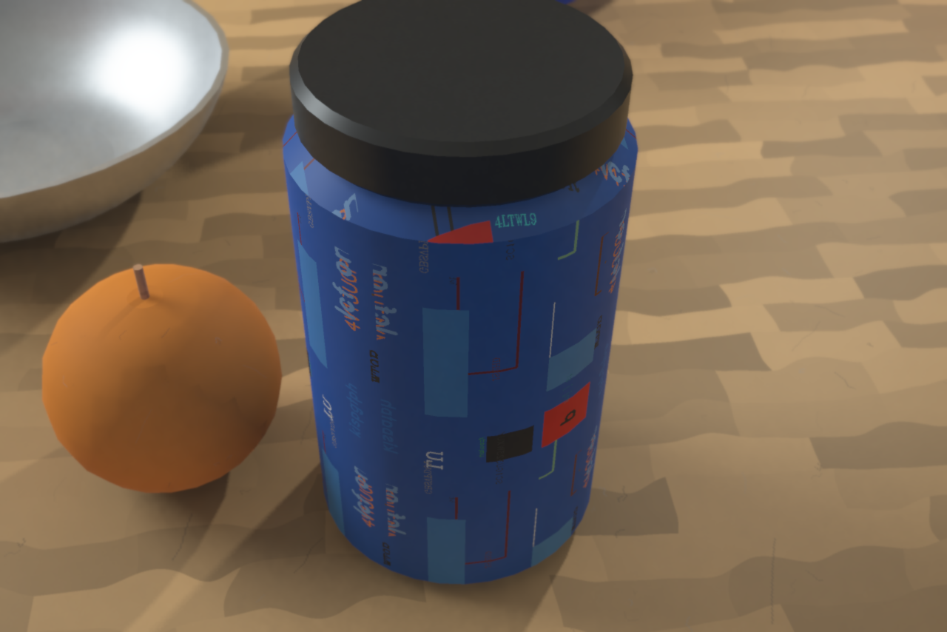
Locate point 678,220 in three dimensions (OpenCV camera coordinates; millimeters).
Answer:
(81, -37, 419)

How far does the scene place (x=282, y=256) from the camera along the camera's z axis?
39.8 cm

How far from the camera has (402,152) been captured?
0.655 feet

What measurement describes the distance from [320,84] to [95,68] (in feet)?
0.980

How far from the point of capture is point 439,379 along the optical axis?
0.765 ft

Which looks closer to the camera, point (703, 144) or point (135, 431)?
point (135, 431)

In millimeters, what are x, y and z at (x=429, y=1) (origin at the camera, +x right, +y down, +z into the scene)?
(-10, -72, 243)

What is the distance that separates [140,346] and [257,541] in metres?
0.066

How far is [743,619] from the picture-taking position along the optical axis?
0.932 feet

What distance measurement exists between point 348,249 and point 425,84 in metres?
0.037

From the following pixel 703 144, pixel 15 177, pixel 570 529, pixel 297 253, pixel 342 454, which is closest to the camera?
pixel 297 253

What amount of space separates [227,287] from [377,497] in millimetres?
78

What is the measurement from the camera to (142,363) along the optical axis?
0.900ft

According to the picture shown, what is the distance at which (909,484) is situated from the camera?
320mm

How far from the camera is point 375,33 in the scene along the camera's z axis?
0.231 meters

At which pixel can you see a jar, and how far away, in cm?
[459, 271], 21.3 cm

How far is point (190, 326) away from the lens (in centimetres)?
28.2

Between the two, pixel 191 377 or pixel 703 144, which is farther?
pixel 703 144
